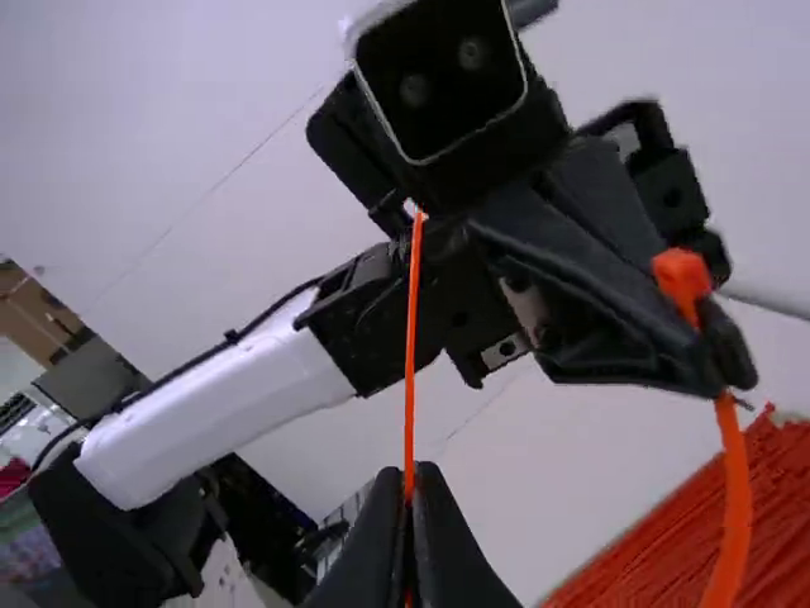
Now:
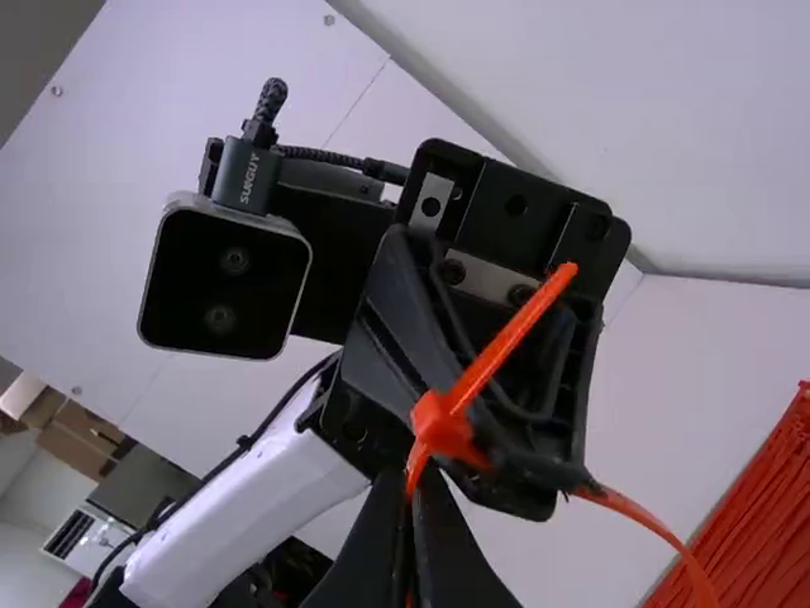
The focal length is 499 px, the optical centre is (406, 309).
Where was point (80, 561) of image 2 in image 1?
[15, 442]
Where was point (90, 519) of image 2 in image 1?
[31, 404]
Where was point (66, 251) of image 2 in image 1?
[49, 119]
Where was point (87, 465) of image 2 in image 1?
[38, 349]
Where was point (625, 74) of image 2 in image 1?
[680, 59]
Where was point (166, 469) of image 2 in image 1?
[120, 369]
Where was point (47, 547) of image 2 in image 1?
out of view
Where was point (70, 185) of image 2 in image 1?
[63, 46]
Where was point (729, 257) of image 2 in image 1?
hidden
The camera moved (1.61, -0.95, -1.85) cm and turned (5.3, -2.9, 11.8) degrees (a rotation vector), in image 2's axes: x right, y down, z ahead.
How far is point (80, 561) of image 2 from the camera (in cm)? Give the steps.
Match in image 1: (15, 442)
Lens distortion: small
Corrected for the turn = (15, 442) rotated by (-5.3, 2.9, -11.8) degrees = (81, 562)
Shift in x = 81 − 80 = 1 px, too small to triangulate
Depth ≈ 488.5 cm
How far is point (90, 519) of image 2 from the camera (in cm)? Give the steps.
Match in image 1: (31, 404)
Lens distortion: small
Corrected for the turn = (31, 404) rotated by (-5.3, 2.9, -11.8) degrees = (90, 521)
Shift in y = 521 − 519 = 2 px, too small to triangulate
Depth ≈ 488.6 cm
